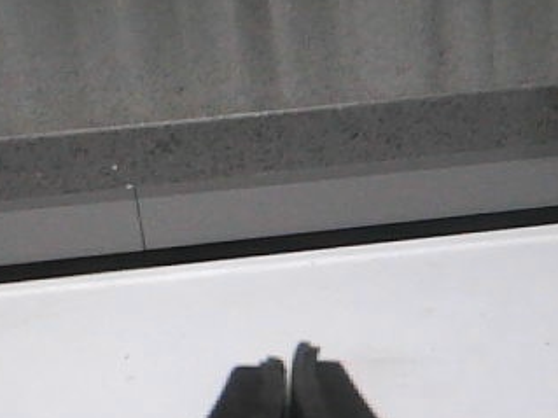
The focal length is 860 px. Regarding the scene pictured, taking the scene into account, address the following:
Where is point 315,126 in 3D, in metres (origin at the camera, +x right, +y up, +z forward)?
(0.022, 0.048, 0.503)

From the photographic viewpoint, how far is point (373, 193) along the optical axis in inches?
20.93

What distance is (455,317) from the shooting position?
46.0 centimetres

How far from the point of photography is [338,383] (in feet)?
0.369

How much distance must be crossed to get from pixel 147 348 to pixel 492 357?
17.9 cm

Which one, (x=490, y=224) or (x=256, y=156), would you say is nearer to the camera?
(x=256, y=156)

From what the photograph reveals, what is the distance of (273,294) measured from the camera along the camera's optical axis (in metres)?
0.498

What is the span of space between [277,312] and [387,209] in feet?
0.353

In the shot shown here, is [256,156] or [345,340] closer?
[345,340]

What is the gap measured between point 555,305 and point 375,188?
0.424 feet

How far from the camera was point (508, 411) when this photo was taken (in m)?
0.388

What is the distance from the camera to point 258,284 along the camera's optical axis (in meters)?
0.509

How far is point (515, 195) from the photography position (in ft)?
1.766

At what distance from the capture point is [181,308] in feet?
1.614

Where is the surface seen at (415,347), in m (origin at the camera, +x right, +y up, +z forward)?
(0.070, -0.071, 0.439)

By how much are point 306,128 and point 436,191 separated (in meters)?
0.094

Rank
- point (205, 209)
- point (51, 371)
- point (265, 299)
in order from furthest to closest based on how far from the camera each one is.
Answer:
point (205, 209), point (265, 299), point (51, 371)

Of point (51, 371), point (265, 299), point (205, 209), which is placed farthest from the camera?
point (205, 209)

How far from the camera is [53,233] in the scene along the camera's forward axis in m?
0.529

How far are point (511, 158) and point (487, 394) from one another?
6.83 inches

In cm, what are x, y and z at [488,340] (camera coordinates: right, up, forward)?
(10.8, -6.7, 43.9)

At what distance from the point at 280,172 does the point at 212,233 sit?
0.061 meters

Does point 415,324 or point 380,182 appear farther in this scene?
point 380,182
